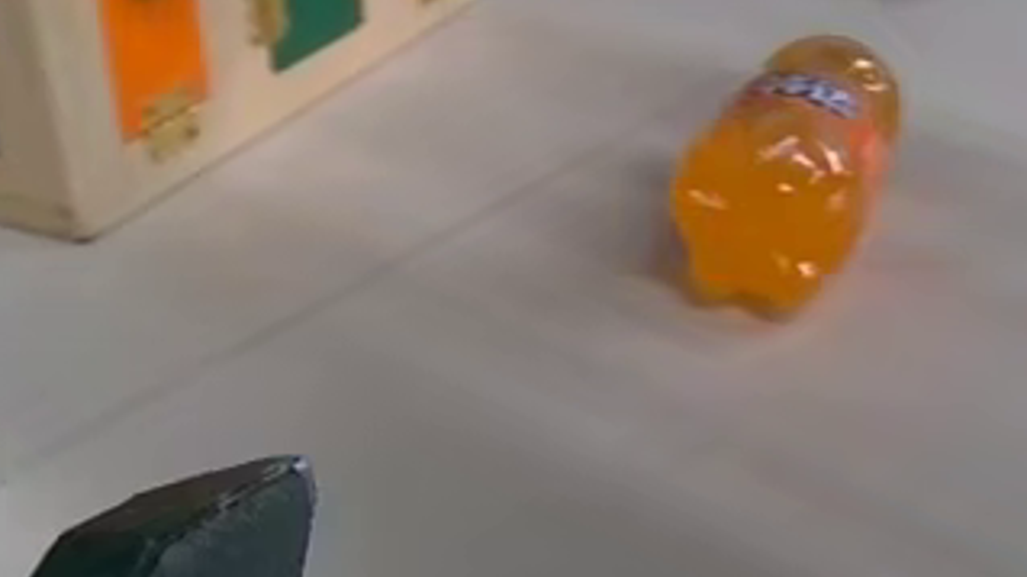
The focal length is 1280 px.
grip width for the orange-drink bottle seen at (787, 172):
2.0 in
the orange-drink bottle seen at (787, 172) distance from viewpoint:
13.5 in
